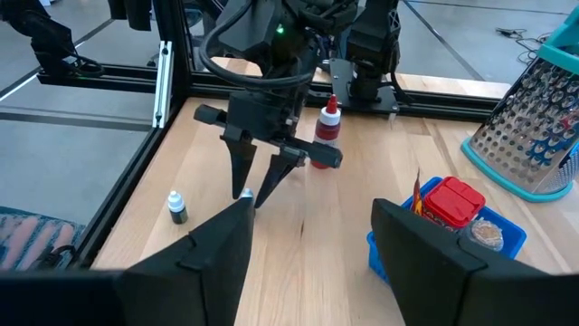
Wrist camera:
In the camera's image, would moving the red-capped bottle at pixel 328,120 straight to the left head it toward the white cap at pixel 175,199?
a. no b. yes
b
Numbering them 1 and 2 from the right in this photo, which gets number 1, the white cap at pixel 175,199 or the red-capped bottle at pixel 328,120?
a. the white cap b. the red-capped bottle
b
